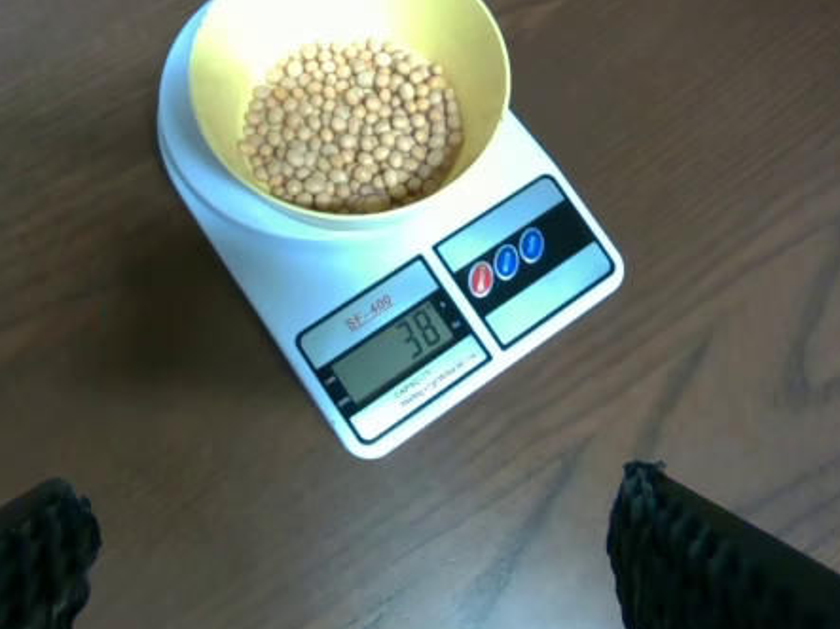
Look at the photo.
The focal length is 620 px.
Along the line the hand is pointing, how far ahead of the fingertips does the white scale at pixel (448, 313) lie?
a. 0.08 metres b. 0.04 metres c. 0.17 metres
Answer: c. 0.17 metres
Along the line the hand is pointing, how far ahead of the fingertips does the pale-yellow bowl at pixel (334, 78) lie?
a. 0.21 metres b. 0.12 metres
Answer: a. 0.21 metres
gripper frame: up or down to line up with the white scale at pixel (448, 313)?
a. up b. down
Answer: b. down
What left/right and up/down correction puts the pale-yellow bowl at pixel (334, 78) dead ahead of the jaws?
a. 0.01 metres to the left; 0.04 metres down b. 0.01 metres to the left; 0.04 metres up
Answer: b. 0.01 metres to the left; 0.04 metres up
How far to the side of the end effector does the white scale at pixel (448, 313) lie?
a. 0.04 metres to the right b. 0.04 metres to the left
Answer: a. 0.04 metres to the right
